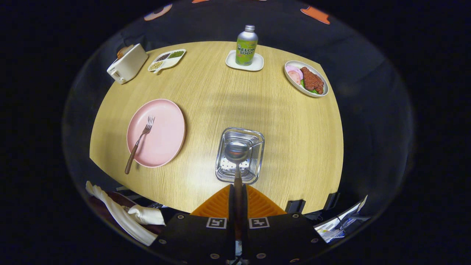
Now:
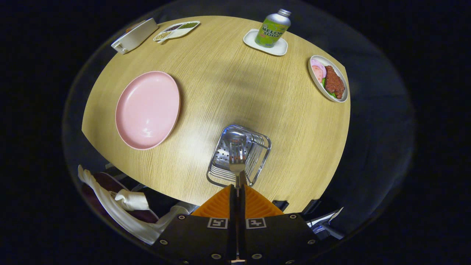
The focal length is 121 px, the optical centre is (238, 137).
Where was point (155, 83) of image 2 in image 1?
[160, 110]
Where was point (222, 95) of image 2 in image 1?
[218, 113]
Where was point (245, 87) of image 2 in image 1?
[236, 103]
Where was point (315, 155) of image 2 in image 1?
[316, 149]
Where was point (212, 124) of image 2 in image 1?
[214, 138]
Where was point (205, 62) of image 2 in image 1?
[199, 88]
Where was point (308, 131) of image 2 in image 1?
[301, 129]
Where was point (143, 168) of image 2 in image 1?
[157, 186]
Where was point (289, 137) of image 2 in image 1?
[285, 138]
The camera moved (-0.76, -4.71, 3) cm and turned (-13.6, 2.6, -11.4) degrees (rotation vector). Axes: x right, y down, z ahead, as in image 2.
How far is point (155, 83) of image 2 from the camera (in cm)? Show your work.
Match in image 1: (160, 110)
Lens distortion: too large to triangulate
Depth ≈ 21.2 cm
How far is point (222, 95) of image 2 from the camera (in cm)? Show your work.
Match in image 1: (218, 113)
Lens distortion: too large to triangulate
Depth ≈ 24.5 cm
